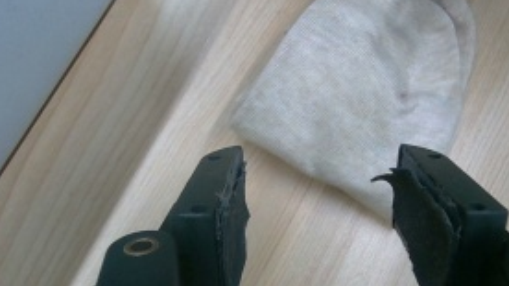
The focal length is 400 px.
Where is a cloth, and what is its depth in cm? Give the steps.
Location: (356, 91)
Endpoints: (296, 20), (452, 133)
Size in pixels = sqrt((452 - 296)**2 + (133 - 20)**2) = 193 px
Physical size ~ 8.4 cm
Distance from the camera = focal length * physical size / size in pixels = 400 * 8.4 / 193 = 17.4 cm
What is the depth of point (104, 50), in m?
0.17
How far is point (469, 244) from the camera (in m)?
0.08
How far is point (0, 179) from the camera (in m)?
0.16
